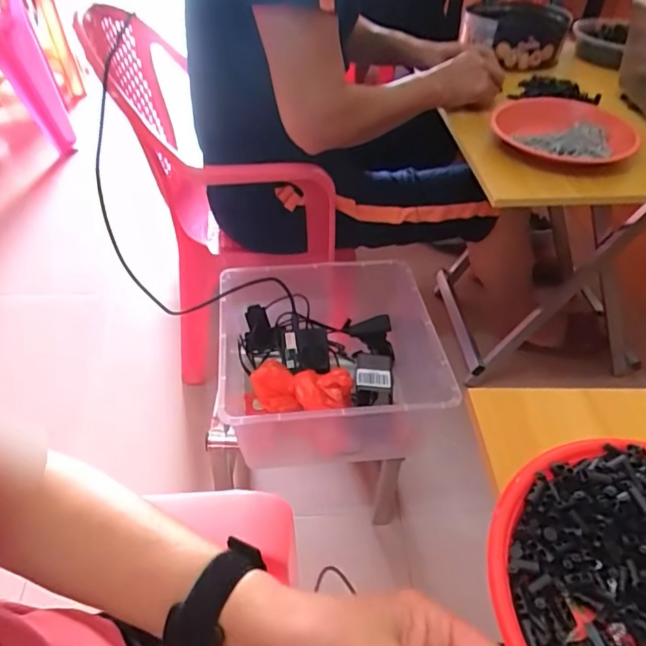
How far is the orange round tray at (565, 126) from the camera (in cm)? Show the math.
Endpoints: (489, 120), (640, 142)
True span ≈ 22.0 cm
Span in pixels = √((640 − 489)² + (142 − 120)²) = 153 px
Focal length ≈ 540 px
Distance = focal length × true span ÷ span in pixels = 540 × 22.0 ÷ 153 = 77.6 cm
